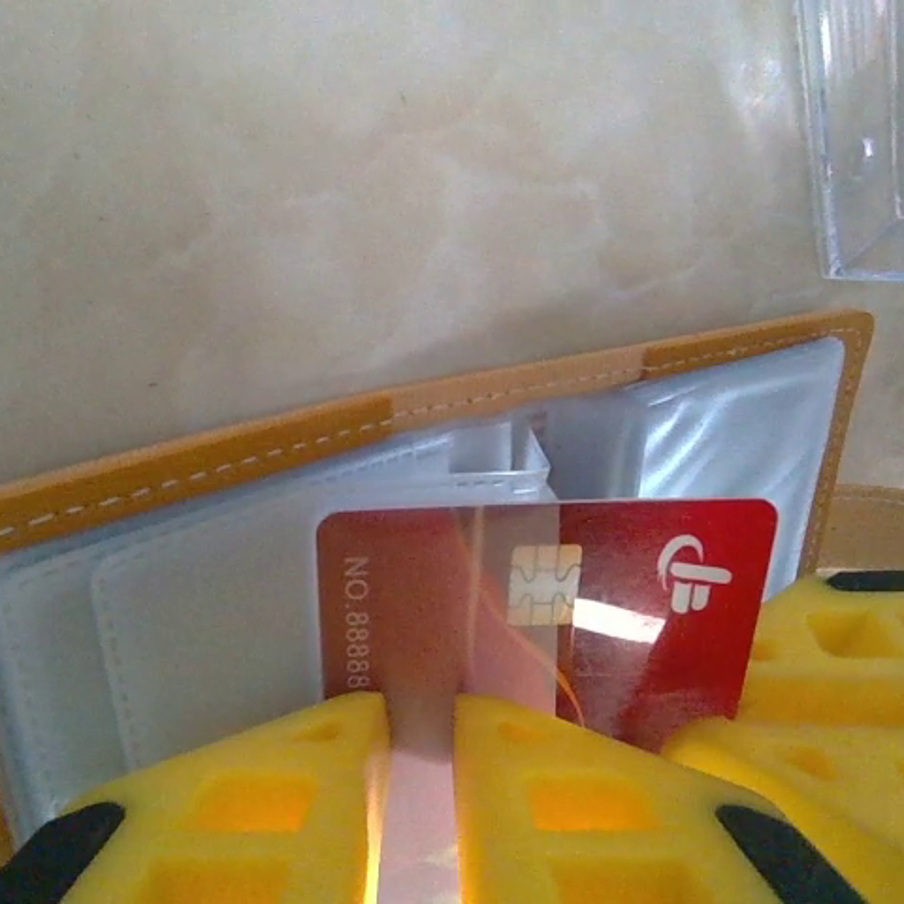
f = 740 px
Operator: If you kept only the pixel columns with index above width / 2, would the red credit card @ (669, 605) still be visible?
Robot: Yes.
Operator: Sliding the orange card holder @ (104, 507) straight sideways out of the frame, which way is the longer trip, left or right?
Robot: Right.
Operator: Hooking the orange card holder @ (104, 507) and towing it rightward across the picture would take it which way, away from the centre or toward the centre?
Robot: Toward the centre.
